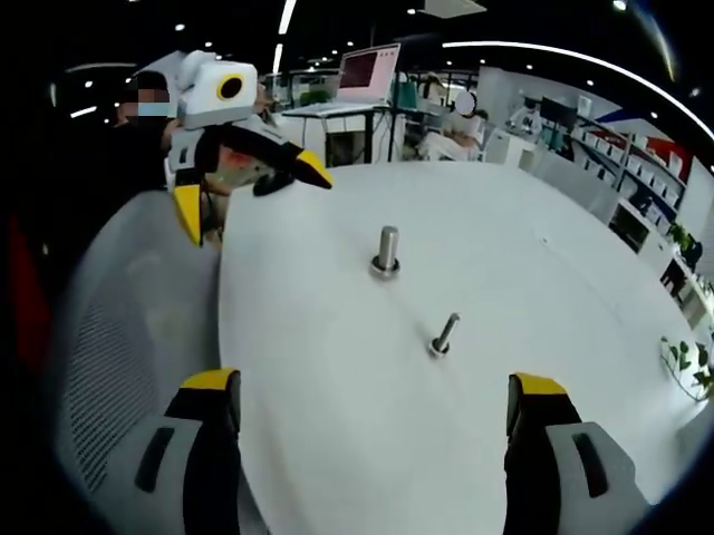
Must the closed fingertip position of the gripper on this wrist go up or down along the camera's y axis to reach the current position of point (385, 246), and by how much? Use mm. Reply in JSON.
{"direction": "up", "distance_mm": 92}

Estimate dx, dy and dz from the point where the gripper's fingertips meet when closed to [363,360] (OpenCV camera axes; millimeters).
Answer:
(-6, 22, 89)

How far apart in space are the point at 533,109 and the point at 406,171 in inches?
129.75

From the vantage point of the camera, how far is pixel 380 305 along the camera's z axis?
0.869ft

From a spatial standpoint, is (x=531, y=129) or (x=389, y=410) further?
(x=531, y=129)

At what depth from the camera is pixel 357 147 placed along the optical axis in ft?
6.890

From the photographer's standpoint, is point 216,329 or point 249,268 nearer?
point 216,329

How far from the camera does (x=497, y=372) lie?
20.0 centimetres

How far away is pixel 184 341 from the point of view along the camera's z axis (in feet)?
0.604

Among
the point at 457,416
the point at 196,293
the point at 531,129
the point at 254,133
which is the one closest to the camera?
the point at 457,416

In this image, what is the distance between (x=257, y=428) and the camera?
0.157 meters

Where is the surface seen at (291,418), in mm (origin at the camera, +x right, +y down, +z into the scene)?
(-63, 125, 168)

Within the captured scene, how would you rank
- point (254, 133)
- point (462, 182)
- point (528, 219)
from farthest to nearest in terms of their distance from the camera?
point (462, 182) → point (528, 219) → point (254, 133)

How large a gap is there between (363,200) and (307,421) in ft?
1.329

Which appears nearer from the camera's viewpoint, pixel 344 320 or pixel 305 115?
pixel 344 320

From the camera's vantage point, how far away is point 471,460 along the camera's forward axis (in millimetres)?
137

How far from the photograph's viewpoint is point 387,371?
0.678 ft

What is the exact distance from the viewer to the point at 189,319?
20.7 cm

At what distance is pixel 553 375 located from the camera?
188 mm

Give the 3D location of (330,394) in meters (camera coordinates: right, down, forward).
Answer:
(-0.031, 0.107, 0.188)

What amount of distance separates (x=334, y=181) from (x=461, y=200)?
304 millimetres

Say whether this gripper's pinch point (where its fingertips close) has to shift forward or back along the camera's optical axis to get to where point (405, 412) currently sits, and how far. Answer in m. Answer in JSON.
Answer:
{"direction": "forward", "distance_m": 0.051}

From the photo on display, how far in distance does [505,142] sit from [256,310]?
10.087 feet

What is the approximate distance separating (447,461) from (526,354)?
0.489 feet

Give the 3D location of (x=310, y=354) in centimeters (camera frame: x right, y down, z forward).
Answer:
(-5.3, 8.0, 21.7)

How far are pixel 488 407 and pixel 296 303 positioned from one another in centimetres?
23.3

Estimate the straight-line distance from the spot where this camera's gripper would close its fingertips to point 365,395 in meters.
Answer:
0.078
